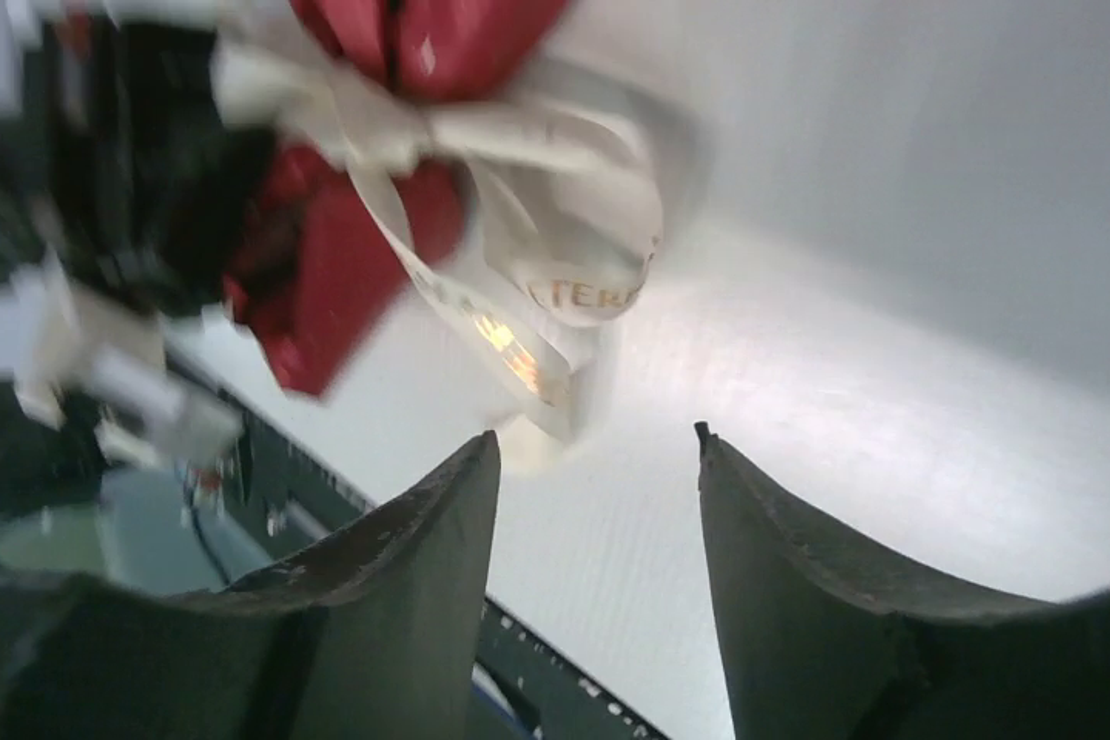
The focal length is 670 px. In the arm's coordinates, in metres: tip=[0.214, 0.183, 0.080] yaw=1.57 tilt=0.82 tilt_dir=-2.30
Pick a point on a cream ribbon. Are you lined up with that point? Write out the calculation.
Cream ribbon: at (552, 150)
Where the gripper would land if it went straight down: (748, 356)
Gap right in the image ≈ -0.066 m
Gap up in the image ≈ 0.057 m
Image right, in the arm's axes = (cos(yaw), sin(yaw)) = (cos(1.57), sin(1.57)) = (0.001, 1.000)
Image up, in the arm's axes = (-sin(yaw), cos(yaw)) = (-1.000, 0.001)
Move = gap right · image right + gap up · image up = -0.066 · (0.001, 1.000) + 0.057 · (-1.000, 0.001) = (-0.057, -0.066) m
Target = tip + move = (0.214, 0.183) + (-0.057, -0.066) = (0.157, 0.117) m
Distance to move = √((-0.057)² + (-0.066)²) = 0.087 m
Lined up (within 0.02 m)? 0.087 ≥ 0.02, so no
